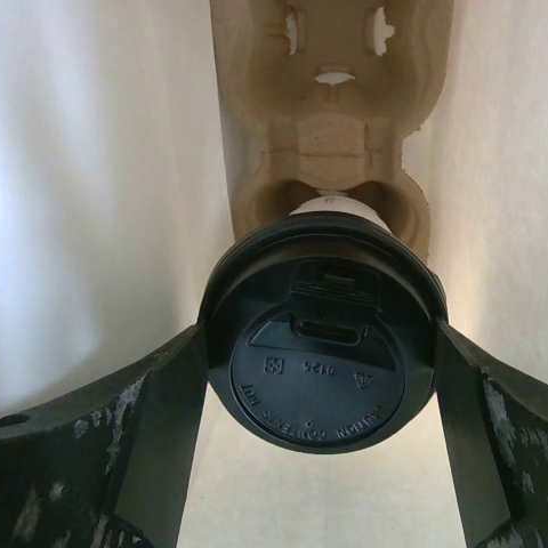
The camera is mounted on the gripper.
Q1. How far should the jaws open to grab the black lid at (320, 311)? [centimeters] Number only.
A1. 8

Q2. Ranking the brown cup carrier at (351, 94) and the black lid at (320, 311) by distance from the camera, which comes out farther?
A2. brown cup carrier

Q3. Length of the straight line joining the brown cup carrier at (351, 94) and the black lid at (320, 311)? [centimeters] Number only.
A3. 12

